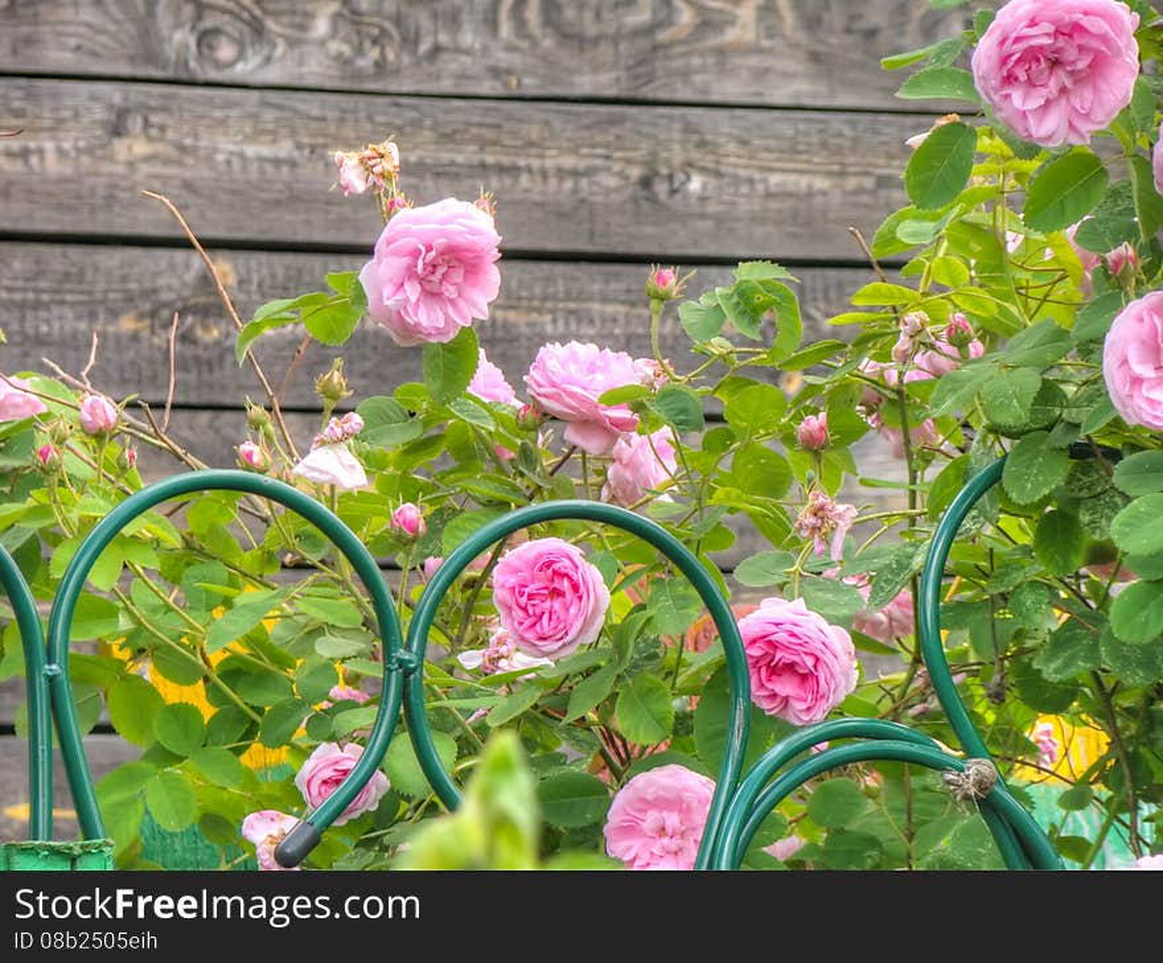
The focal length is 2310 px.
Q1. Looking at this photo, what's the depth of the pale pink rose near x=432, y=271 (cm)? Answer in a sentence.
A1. It's 115.1 centimeters away.

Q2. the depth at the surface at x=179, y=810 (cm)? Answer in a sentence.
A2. I'd estimate 122.7 centimeters.

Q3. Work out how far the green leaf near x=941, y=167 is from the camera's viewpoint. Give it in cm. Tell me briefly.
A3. Looks like 117.3 centimeters.

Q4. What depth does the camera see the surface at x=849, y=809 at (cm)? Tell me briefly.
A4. 120.7 centimeters, roughly.

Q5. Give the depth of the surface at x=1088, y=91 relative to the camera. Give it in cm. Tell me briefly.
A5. Depth: 107.4 centimeters.

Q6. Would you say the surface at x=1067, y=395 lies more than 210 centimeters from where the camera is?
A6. no

